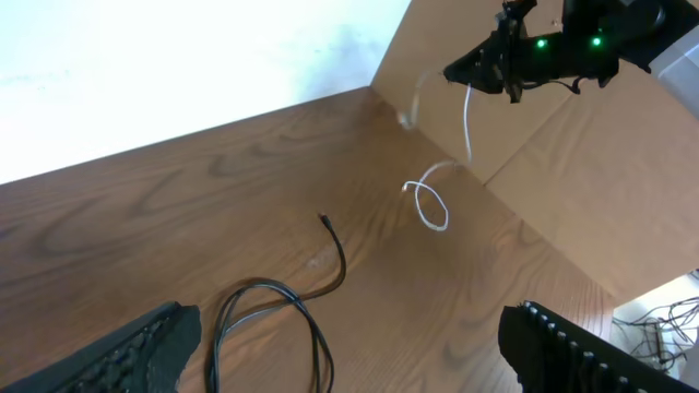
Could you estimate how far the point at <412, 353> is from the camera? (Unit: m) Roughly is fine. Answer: 0.51
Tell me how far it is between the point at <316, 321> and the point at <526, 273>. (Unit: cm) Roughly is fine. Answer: 49
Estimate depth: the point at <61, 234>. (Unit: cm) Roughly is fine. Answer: 42
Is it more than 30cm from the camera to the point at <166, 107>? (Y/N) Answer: Y.
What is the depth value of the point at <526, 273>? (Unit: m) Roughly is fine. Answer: 0.74
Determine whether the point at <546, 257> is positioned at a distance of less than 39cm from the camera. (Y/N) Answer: N.
